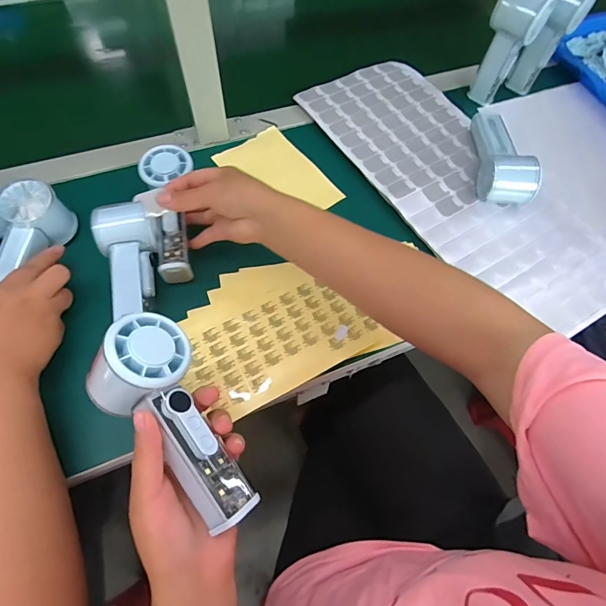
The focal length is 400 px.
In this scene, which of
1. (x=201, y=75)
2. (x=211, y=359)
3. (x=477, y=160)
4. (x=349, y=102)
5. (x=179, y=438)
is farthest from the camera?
(x=349, y=102)

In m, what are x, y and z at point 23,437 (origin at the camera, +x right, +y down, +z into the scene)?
(-0.218, 0.104, 0.321)

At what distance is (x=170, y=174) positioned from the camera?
446 mm

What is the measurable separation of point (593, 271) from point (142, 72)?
44.03 inches

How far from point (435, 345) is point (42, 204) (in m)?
0.423

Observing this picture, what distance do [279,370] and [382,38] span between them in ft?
3.425

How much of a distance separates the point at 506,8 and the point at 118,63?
0.929 metres

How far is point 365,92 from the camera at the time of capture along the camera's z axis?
0.595 m

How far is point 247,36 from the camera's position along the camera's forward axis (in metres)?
1.131

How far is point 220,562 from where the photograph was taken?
268mm

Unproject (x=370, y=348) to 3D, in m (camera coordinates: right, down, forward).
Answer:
(0.069, 0.046, 0.409)

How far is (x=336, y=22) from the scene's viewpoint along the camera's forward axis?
1.071 meters

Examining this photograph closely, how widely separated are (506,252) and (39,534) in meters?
0.520

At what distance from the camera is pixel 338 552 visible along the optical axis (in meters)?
0.458

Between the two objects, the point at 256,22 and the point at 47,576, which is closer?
the point at 47,576

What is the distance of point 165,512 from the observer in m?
0.260

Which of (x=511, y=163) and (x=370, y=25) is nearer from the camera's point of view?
(x=511, y=163)

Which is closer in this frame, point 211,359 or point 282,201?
point 282,201

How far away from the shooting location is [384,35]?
41.02 inches

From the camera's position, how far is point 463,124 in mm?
569

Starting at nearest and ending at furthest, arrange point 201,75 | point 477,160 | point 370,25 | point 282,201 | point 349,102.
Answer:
point 282,201
point 201,75
point 477,160
point 349,102
point 370,25

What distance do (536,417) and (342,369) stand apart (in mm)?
217

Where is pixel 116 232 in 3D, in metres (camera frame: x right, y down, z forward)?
(-0.196, -0.075, 0.424)
